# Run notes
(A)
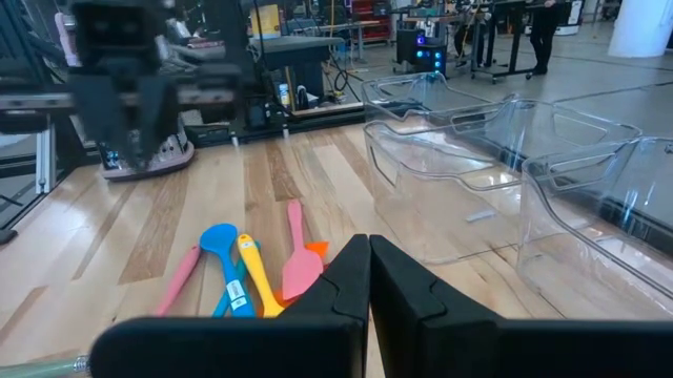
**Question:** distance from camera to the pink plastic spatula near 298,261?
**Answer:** ~32.7 centimeters.

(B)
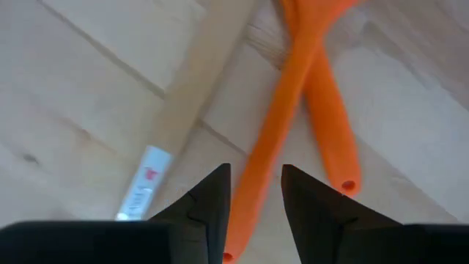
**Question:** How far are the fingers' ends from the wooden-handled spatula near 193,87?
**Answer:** ~5.4 centimeters.

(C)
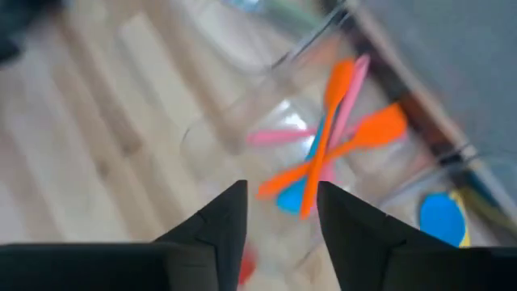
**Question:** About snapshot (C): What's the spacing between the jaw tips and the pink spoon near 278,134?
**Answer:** ~24.5 centimeters.

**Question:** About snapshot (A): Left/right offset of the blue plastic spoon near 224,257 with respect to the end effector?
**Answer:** 12.9 centimeters to the left.

